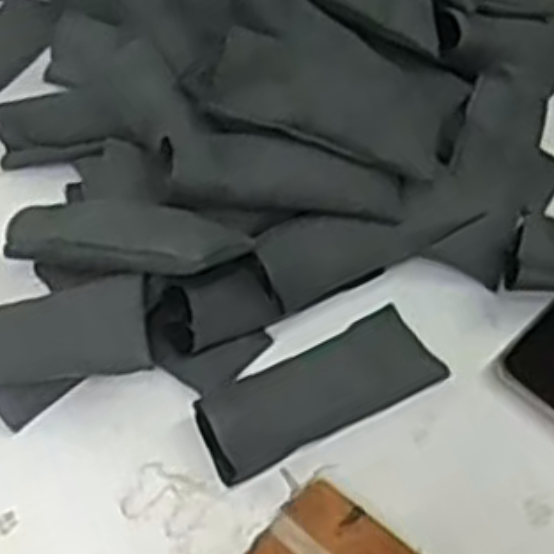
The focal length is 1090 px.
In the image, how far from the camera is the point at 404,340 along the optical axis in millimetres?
486

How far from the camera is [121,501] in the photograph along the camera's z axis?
0.45m

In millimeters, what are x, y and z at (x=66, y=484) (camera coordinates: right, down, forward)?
(-85, 84, 447)

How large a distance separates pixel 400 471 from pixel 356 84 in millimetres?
166

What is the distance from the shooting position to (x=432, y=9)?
510 mm

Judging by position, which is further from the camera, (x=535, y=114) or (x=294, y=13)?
(x=535, y=114)

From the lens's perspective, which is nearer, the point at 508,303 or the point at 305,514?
the point at 305,514

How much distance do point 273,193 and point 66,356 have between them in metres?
0.11

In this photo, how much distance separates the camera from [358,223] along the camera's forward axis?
474 mm

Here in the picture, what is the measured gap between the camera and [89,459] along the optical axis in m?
0.45

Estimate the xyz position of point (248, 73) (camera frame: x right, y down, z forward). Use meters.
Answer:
(-0.012, -0.084, 0.448)

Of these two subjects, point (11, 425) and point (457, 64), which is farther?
point (457, 64)

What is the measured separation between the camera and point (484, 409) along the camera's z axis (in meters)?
0.47

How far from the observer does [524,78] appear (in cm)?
52.8

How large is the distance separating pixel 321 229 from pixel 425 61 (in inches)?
3.92

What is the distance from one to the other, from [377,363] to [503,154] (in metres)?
0.12

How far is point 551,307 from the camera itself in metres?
0.49

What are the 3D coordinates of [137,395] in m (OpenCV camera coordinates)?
(-0.060, 0.050, 0.468)

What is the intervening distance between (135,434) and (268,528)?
0.07m

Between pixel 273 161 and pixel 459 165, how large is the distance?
9.6 centimetres

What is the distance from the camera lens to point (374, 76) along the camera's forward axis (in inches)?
19.06
